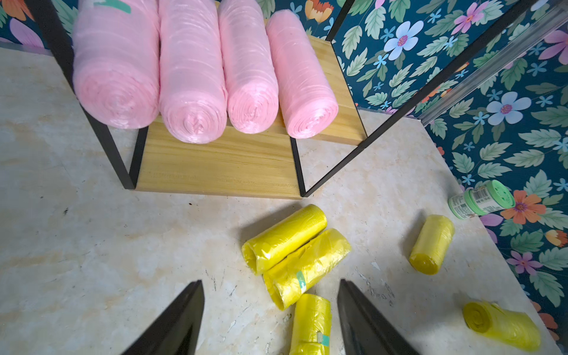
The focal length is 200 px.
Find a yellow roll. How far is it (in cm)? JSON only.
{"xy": [265, 250], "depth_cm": 27.5}
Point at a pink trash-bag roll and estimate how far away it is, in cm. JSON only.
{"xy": [115, 30], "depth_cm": 12.6}
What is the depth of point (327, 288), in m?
0.334
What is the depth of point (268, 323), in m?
0.281
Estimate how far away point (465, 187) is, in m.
0.689
